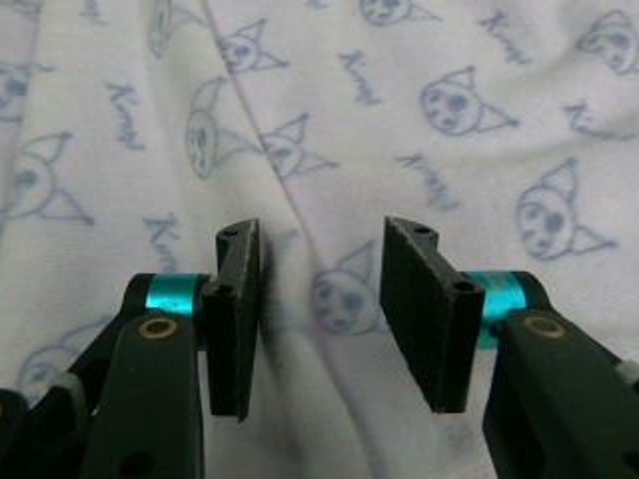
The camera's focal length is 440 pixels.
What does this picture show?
An open black gripper is poised over a pale, patterned piece of fabric.

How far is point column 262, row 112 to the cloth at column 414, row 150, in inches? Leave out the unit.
2.0

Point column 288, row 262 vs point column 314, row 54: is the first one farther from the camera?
no

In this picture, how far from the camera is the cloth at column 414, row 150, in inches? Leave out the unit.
5.5

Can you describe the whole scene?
A pale fabric printed with blue cartoon faces and handwriting-style lettering fills the view, with a raised fold running through it. Two black gripper jaws with shiny teal parts reach in from the bottom, held open on either side of the fold.

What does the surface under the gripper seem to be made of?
It seems to be made of soft woven or knitted fabric.

